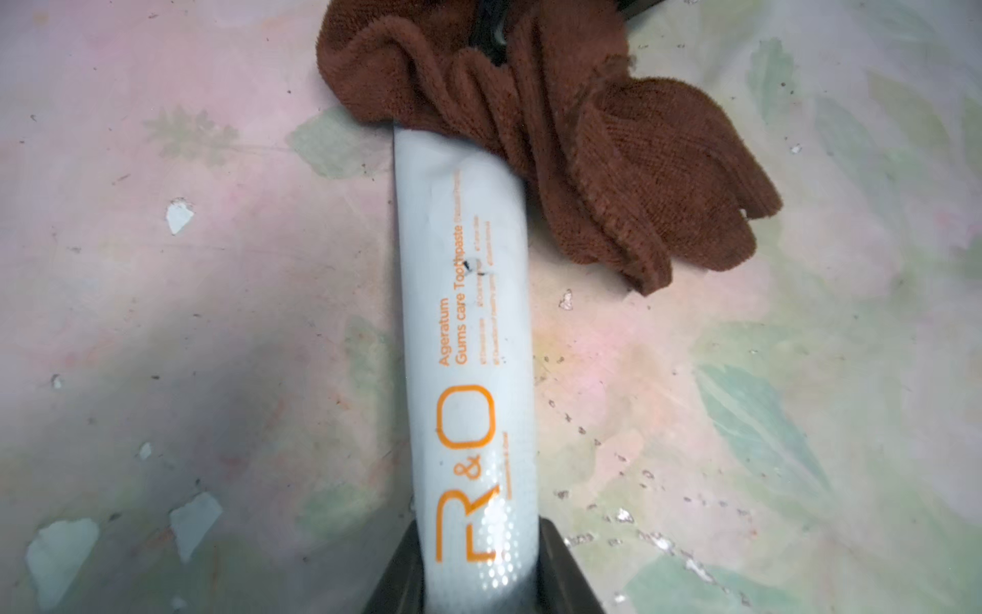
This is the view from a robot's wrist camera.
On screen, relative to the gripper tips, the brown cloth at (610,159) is higher.
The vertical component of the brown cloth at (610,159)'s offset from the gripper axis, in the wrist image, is 82 millimeters up.
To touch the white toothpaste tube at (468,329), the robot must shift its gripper 4 millimeters left, 45 millimeters up and 17 millimeters forward.
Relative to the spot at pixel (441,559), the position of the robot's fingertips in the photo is higher.
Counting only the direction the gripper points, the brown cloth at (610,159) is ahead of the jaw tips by 42 millimeters.
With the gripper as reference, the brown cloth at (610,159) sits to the right.
